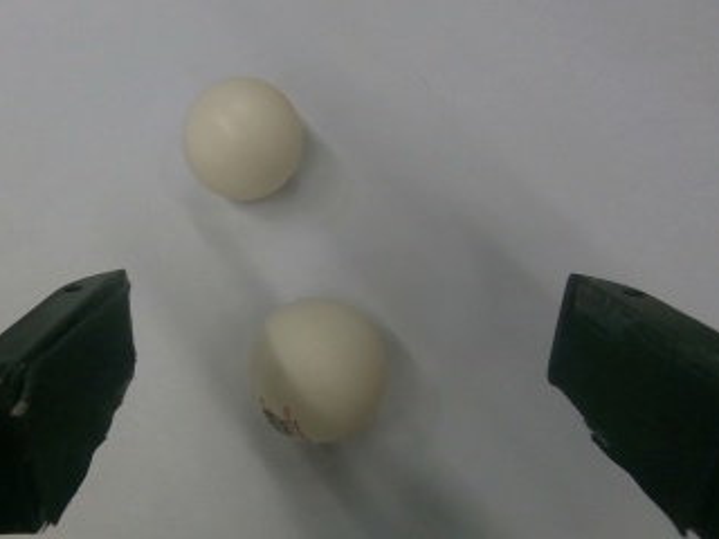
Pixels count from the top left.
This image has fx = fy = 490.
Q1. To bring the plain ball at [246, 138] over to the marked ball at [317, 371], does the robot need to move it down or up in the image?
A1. down

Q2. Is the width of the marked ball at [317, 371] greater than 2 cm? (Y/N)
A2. Y

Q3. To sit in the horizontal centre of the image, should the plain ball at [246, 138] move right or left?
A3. right

